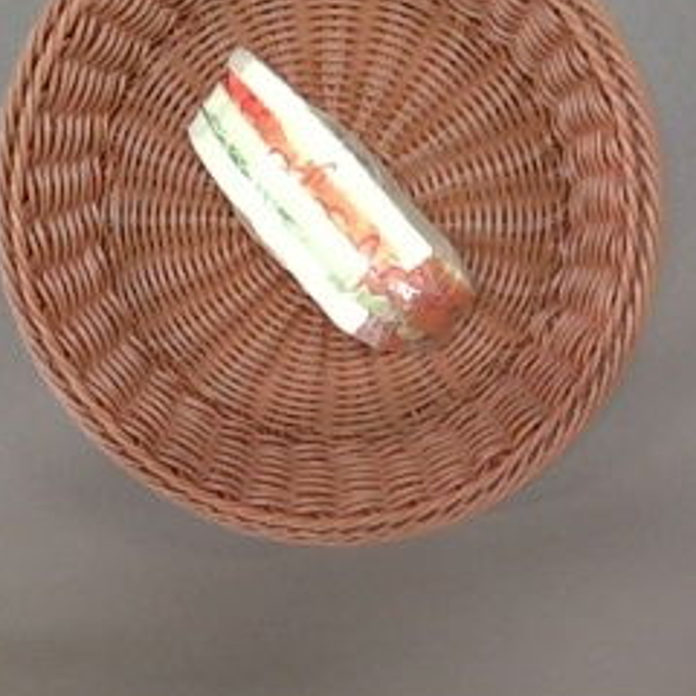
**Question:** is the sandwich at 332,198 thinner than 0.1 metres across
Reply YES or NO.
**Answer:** YES

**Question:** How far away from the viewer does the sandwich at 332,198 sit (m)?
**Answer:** approximately 0.444 metres

